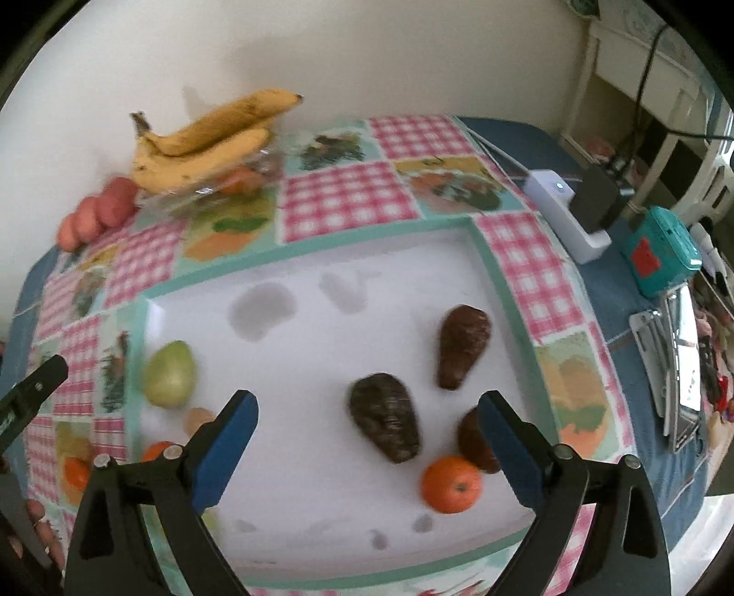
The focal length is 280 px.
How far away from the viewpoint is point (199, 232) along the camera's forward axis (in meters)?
0.259

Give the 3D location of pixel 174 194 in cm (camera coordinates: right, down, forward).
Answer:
(-20.4, -12.9, 23.0)

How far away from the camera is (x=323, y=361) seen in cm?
19.0

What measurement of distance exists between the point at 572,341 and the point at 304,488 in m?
0.233

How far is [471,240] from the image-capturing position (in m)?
0.209

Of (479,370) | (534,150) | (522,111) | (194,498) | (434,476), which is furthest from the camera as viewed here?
(522,111)

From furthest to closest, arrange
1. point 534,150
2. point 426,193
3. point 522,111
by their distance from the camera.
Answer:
point 522,111 > point 534,150 > point 426,193

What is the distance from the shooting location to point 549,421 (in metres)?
0.142

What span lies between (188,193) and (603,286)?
0.445 meters

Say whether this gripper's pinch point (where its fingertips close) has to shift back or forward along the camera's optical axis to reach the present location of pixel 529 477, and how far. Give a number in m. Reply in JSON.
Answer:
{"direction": "back", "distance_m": 0.068}

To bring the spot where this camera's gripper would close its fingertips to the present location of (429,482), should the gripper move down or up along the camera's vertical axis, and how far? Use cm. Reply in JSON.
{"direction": "down", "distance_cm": 5.8}

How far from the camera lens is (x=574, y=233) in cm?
21.7

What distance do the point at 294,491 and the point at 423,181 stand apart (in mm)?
301

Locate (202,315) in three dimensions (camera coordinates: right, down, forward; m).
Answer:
(-0.138, 0.001, 0.211)

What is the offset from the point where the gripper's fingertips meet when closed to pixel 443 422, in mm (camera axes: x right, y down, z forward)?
(49, 33, 39)

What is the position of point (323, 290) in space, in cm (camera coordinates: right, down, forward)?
(-3.2, -1.8, 21.4)

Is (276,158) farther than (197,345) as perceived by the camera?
Yes

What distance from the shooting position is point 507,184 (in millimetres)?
272

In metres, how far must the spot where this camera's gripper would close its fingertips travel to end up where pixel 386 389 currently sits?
0.024

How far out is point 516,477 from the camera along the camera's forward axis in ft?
0.225

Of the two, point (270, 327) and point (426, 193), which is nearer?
point (270, 327)

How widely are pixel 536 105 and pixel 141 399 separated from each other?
2.239 ft

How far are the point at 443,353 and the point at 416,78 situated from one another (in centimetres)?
39.3

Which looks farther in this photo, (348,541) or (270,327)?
(270,327)

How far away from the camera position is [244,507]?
14.8 cm

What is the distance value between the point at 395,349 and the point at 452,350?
41mm

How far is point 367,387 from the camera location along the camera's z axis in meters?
0.153
